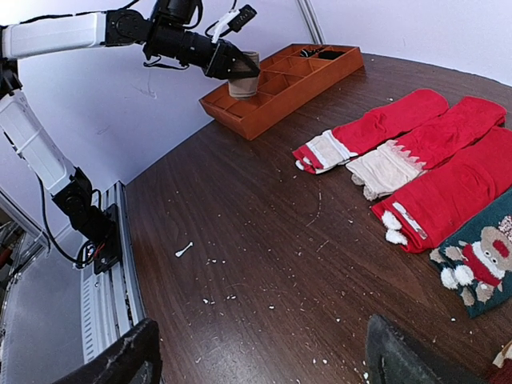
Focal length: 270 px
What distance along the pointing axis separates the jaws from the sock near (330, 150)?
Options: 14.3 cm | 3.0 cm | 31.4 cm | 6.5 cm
31.4 cm
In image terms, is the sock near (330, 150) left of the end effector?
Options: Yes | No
No
